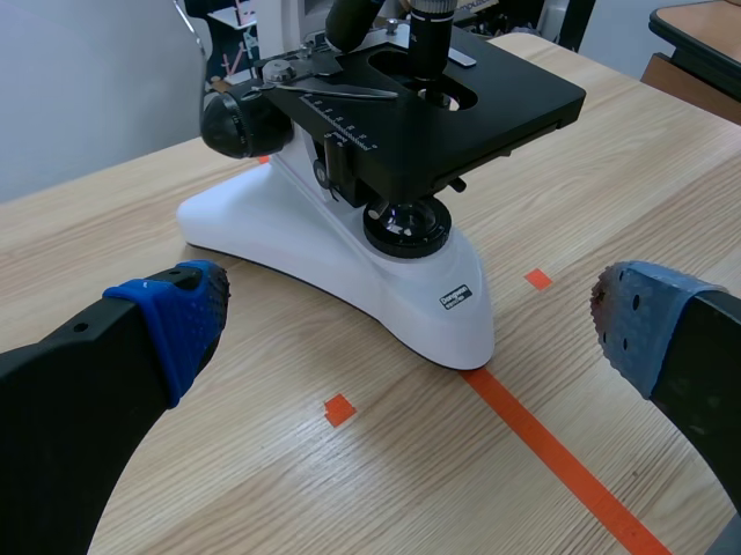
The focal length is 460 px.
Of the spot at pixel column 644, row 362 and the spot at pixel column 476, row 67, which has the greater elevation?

the spot at pixel column 644, row 362

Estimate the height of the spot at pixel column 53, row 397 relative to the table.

about 24.4 cm

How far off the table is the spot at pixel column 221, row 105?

about 14.3 cm

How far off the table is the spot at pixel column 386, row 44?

about 18.6 cm

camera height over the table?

about 30.5 cm

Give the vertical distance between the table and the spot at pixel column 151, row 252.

about 0.0 cm

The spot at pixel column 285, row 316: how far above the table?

about 0.0 cm

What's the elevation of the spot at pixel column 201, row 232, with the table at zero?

about 3.3 cm

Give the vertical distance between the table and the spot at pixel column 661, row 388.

about 22.2 cm

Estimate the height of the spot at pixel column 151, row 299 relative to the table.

about 23.7 cm

